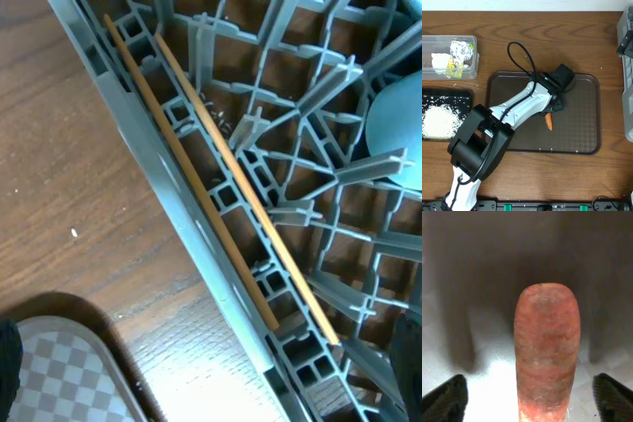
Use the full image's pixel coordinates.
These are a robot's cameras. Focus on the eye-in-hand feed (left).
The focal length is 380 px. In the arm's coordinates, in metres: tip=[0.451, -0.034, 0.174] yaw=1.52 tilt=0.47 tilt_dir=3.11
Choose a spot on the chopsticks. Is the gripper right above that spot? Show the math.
Chopsticks: pixel (238, 174)
Spot straight below the gripper: (200, 269)
Gap right in the picture ~ 0.025 m
Gap up in the picture ~ 0.066 m
Picture right, in the arm's axes = (cos(yaw), sin(yaw)) = (cos(1.52), sin(1.52)) = (0.051, 0.999)
Picture up, in the arm's axes = (-sin(yaw), cos(yaw)) = (-0.999, 0.051)
Move = gap right * picture right + gap up * picture up = 0.025 * (0.051, 0.999) + 0.066 * (-0.999, 0.051) = (-0.065, 0.028) m
Target = tip + move = (0.451, -0.034) + (-0.065, 0.028) = (0.386, -0.006) m
Length of the move = sqrt((-0.065)**2 + 0.028**2) = 0.071 m
Lined up (within 0.02 m)? 0.071 >= 0.02, so no
